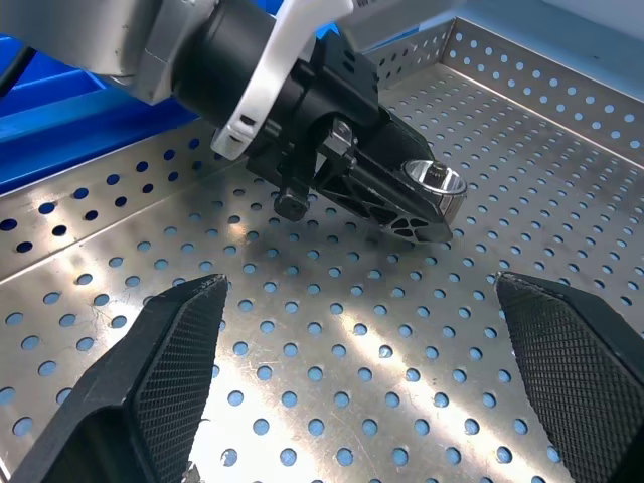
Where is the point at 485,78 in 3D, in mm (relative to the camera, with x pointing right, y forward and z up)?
(151, 349, 142)

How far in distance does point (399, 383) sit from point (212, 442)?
0.083 metres

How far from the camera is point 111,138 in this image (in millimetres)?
194

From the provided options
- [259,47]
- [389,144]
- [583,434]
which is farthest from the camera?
[389,144]

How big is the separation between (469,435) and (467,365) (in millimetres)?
32

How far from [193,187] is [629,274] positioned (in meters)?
0.269

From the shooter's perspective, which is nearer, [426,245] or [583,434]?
[583,434]

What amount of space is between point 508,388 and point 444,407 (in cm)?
3.5

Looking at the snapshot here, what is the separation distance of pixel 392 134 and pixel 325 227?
0.216 ft

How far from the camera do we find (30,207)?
0.567ft

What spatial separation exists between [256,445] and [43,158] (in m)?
0.155

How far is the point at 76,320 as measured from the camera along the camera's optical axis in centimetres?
17.6

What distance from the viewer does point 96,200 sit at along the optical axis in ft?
0.641

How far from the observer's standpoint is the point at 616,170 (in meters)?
0.305

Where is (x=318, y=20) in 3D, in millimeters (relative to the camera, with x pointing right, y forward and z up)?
(1, 129, 72)

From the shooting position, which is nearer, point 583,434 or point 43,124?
point 583,434

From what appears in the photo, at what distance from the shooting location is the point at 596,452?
6.6 cm

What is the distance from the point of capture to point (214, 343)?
9.5cm

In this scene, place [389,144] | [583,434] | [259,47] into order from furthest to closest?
[389,144], [259,47], [583,434]

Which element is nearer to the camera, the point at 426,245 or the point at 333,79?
the point at 333,79

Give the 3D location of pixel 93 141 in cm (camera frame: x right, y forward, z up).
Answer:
(-10.6, 18.8, 4.7)

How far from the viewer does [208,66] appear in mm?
142

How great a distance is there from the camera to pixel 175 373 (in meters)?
0.070
